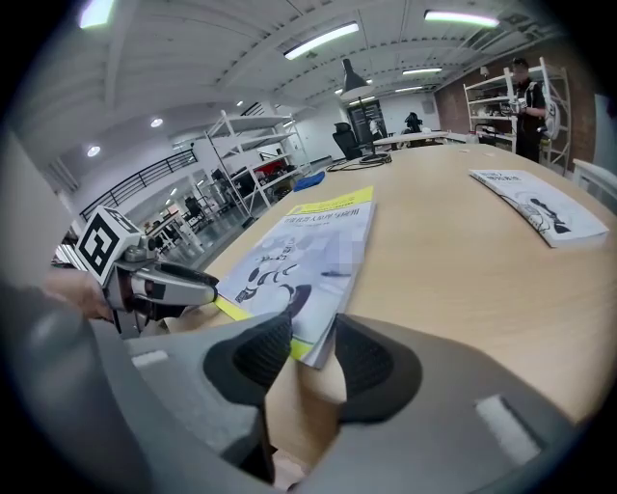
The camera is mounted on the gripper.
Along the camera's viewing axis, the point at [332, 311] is 11.4 cm out.
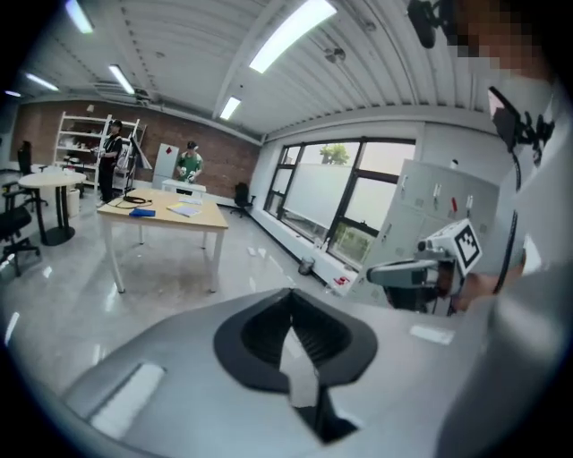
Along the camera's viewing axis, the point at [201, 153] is 347.2 cm out.
